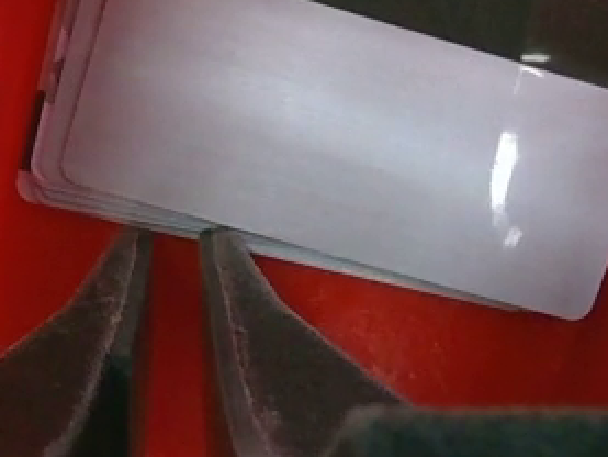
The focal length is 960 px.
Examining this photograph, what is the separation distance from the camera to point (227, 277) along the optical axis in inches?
4.72

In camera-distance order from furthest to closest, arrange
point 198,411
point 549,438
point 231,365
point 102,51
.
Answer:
point 198,411, point 102,51, point 231,365, point 549,438

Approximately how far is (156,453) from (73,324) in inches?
2.57

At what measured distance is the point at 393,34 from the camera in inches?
5.56

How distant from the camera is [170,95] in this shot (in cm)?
14.0

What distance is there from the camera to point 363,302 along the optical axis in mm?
156

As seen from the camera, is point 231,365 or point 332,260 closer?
point 231,365

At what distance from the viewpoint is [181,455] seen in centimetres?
16.1

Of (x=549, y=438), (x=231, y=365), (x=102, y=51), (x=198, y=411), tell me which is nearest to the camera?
(x=549, y=438)

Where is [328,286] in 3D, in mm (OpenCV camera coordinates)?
(3, 9, 155)

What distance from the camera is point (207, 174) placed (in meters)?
0.144

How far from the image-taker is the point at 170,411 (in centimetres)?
15.9

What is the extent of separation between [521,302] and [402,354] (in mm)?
21

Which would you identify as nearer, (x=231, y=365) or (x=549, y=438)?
(x=549, y=438)

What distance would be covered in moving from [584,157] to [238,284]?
6.2cm

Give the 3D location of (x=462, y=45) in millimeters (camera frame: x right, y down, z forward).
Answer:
(23, -27, 143)

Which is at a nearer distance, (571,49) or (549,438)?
(549,438)

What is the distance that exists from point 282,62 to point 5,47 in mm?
42

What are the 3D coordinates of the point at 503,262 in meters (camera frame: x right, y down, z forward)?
(0.030, 0.005, 0.153)

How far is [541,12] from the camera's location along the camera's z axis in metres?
0.143

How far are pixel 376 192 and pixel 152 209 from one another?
34 millimetres

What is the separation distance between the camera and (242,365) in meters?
0.093
